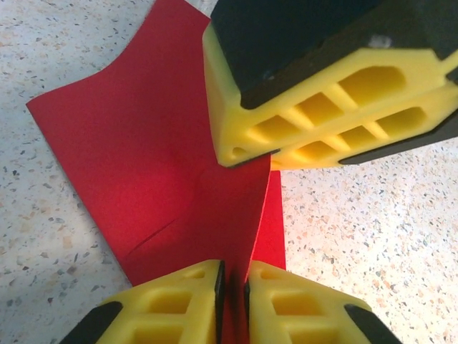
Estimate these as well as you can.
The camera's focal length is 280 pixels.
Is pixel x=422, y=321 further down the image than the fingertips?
Yes.
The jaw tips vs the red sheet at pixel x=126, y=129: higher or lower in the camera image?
In the camera image, the jaw tips appear lower than the red sheet at pixel x=126, y=129.
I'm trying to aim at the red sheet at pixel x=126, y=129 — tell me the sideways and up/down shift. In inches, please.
Move the gripper 2.2 inches to the left and 1.1 inches up.
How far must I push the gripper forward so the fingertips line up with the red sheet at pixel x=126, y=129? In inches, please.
Still 2.7 inches.
